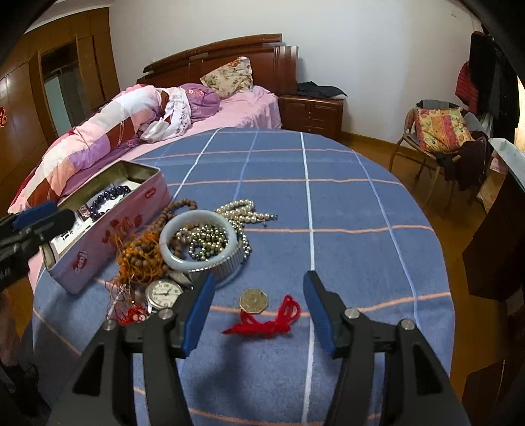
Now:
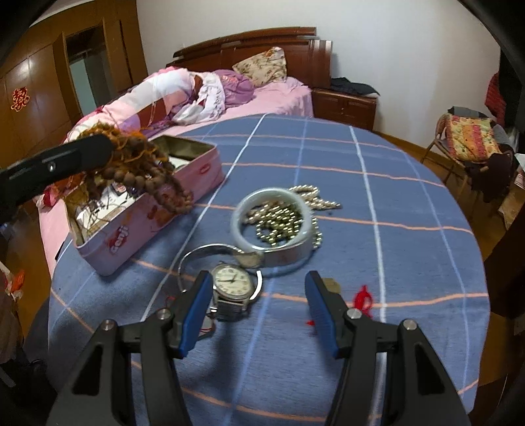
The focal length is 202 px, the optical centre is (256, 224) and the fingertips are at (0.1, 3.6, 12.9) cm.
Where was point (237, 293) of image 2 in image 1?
[169, 305]
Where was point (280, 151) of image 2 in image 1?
[225, 167]
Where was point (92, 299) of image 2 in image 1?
[65, 315]
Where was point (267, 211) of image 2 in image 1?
[198, 230]
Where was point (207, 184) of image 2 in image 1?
[155, 207]
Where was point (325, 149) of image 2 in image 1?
[271, 160]
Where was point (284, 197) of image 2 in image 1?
[209, 217]
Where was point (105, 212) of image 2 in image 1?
[73, 237]
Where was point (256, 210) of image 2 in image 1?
[192, 229]
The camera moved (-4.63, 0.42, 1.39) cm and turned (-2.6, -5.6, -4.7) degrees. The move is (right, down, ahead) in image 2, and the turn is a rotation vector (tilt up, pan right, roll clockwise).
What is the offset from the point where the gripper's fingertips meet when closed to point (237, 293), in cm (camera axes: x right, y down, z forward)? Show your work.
In image 1: (169, 305)
Lens distortion: too large to triangulate
Depth ≈ 13.7 cm
Right of the camera ≈ -1.3 cm
Down from the camera ≈ 4.9 cm
From the fingertips = (right, down, depth) - fingertips = (-1.3, 4.9, 13.7) - (0.1, 3.6, 12.9) = (-1.4, 1.3, 0.8) cm
Between the fingers? maybe
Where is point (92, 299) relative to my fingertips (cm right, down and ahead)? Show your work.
In image 1: (65, 315)
Lens distortion: too large to triangulate
Depth ≈ 14.0 cm
Right of the camera ≈ -16.3 cm
Down from the camera ≈ 7.5 cm
From the fingertips = (right, down, depth) - fingertips = (-16.3, 7.5, 14.0) - (0.1, 3.6, 12.9) = (-16.4, 3.9, 1.1) cm
Between the fingers? no
